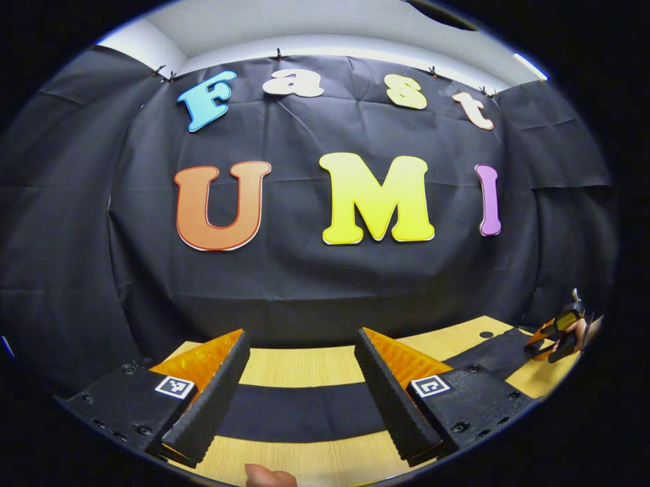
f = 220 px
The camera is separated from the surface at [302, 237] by 523 millimeters.
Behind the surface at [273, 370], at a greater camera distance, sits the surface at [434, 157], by 176 millimeters.
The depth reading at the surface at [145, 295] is 466 millimeters.
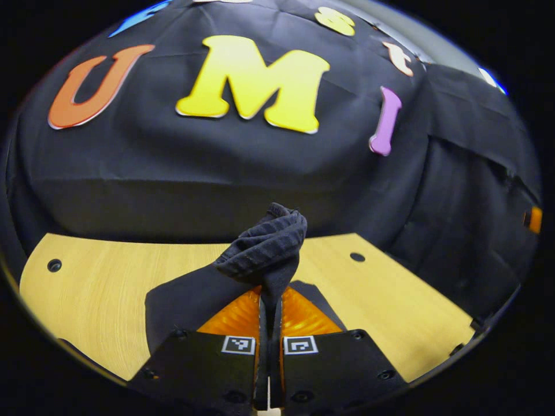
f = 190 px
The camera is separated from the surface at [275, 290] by 112 millimeters.
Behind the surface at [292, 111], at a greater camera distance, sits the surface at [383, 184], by 212 millimeters.
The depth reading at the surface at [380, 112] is 479 millimeters.
